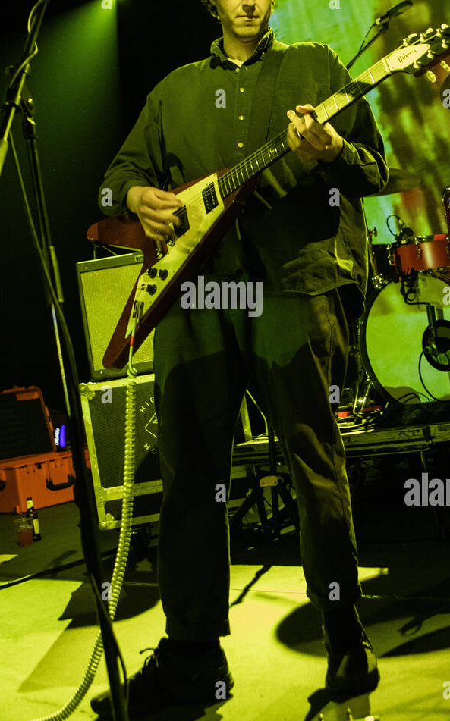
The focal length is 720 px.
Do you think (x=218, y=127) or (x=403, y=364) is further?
(x=403, y=364)

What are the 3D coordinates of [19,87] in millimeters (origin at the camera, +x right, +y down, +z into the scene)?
(-421, -560, 1459)

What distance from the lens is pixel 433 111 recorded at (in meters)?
5.02

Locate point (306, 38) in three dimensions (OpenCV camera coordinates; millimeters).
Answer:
(641, -2547, 5621)

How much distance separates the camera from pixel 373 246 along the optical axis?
191 inches

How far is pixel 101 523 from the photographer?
372 centimetres

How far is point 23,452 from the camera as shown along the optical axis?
263 inches

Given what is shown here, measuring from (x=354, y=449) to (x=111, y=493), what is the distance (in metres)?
1.26

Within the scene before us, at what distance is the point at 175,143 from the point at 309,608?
1632 millimetres

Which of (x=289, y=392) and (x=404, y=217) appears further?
(x=404, y=217)

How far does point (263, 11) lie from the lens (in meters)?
2.09

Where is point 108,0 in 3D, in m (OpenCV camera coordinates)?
(-1.16, -3.60, 7.08)

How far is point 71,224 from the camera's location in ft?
23.2

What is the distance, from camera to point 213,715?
5.88ft

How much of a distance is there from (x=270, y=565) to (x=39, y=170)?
238 cm

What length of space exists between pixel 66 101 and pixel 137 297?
562 centimetres

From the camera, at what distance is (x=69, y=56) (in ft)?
23.0

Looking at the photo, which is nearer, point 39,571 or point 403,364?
point 39,571

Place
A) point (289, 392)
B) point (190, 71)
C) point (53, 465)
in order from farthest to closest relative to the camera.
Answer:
point (53, 465) > point (190, 71) > point (289, 392)

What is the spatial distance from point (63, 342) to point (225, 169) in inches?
30.9

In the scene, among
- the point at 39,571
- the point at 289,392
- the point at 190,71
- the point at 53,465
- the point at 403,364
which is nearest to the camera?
the point at 289,392

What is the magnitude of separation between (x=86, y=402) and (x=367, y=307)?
2257 mm

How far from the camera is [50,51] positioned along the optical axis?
6.91 meters
